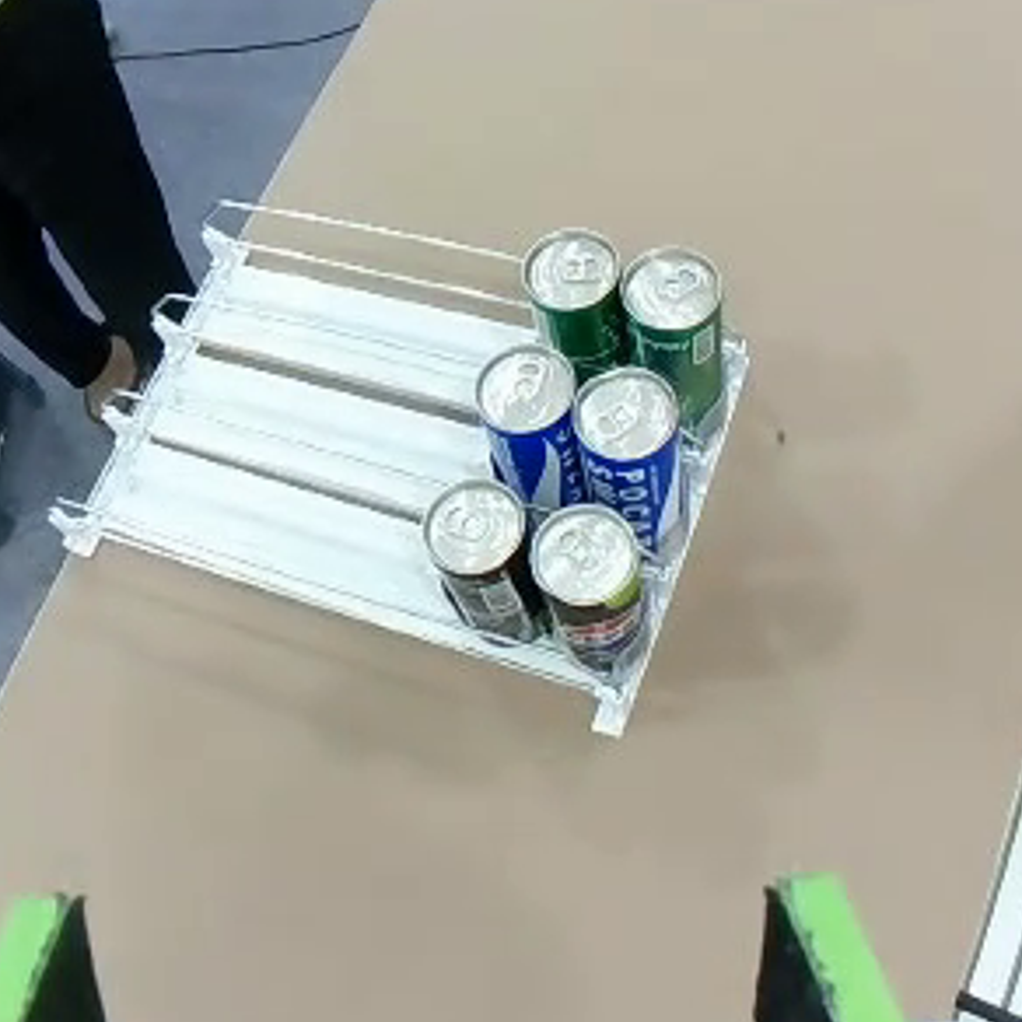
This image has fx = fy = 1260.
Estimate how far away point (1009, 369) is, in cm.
72.3
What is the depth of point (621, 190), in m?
0.833
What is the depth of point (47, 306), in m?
1.652
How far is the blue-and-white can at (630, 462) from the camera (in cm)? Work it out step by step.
Actual size ≈ 4.7 cm
Endpoints: (585, 466), (680, 459)
Apparent size = sqrt((680 - 585)^2 + (466 - 459)^2) = 95 px
Distance from the camera = focal length * actual size / apparent size = 1260 * 4.7 / 95 = 62.3 cm
